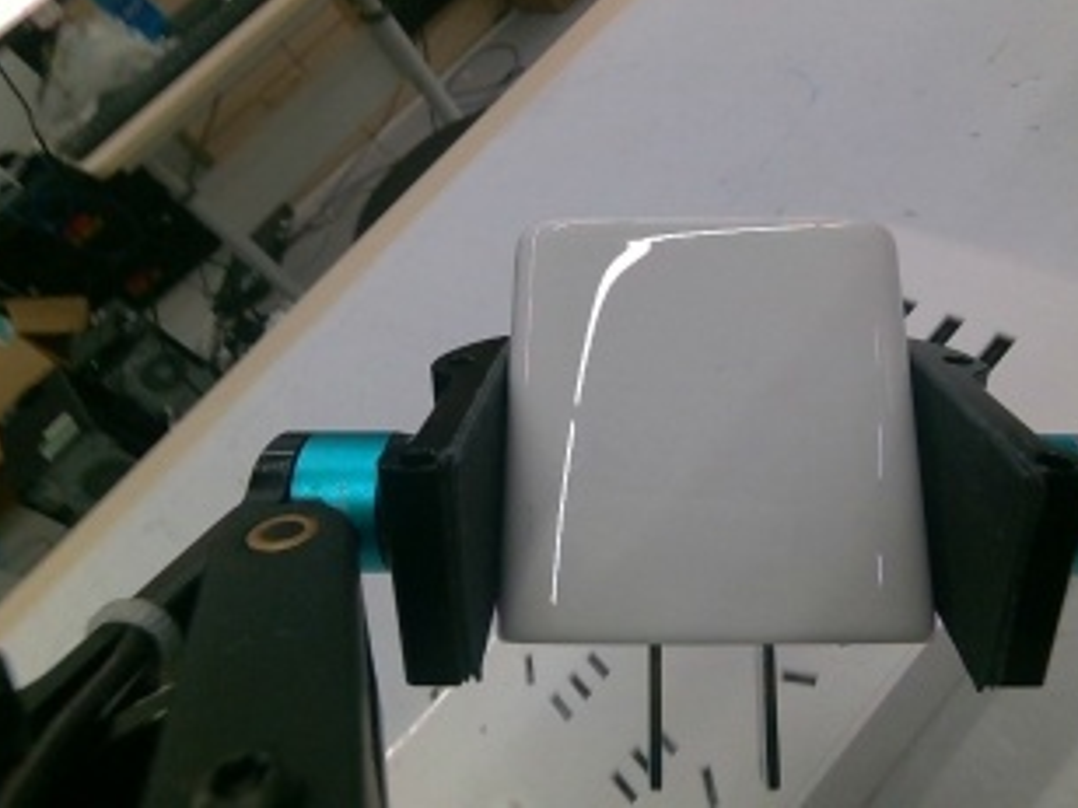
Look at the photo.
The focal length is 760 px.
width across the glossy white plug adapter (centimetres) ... 4.1
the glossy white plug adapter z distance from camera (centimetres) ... 7.4
